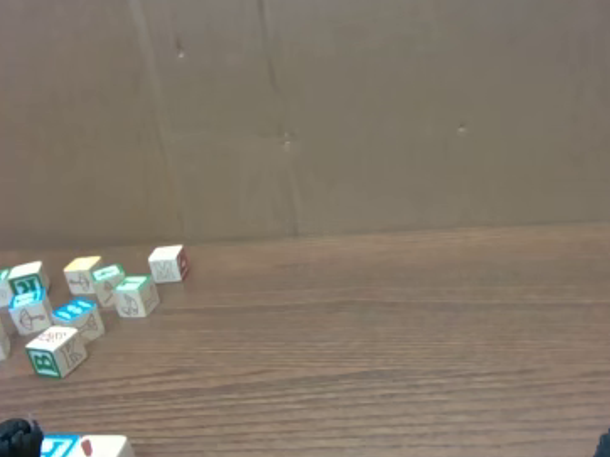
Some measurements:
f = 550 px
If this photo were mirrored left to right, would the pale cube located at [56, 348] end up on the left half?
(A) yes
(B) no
(B)
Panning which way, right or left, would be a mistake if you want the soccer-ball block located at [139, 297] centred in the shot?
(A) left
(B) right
(B)
